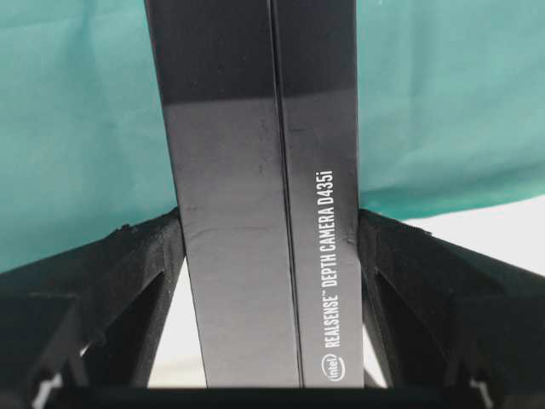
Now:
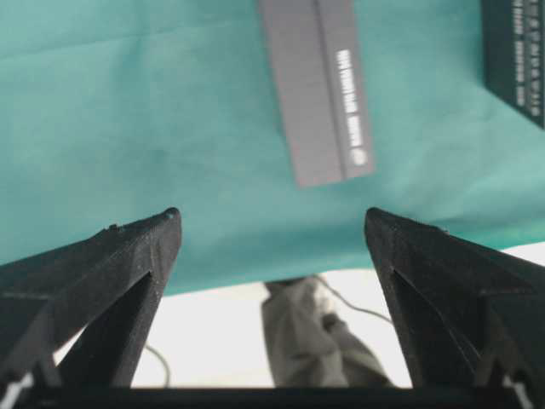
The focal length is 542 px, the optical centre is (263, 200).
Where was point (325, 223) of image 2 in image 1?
hidden
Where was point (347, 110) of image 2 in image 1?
hidden
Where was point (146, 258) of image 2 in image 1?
on the gripper
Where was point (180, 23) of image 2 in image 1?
[123, 5]
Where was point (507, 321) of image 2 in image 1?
on the gripper
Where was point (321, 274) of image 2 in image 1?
hidden
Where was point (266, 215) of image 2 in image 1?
hidden
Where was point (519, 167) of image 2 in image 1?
[447, 140]
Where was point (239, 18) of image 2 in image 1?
out of view
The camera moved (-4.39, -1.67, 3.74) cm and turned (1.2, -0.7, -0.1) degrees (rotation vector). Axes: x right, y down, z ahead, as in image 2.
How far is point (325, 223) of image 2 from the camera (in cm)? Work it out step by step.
Match in image 1: hidden, so can't triangulate
Depth by eye ~ 47.0 cm
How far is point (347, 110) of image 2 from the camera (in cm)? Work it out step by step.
Match in image 1: hidden, so can't triangulate
Depth by eye ~ 32.3 cm
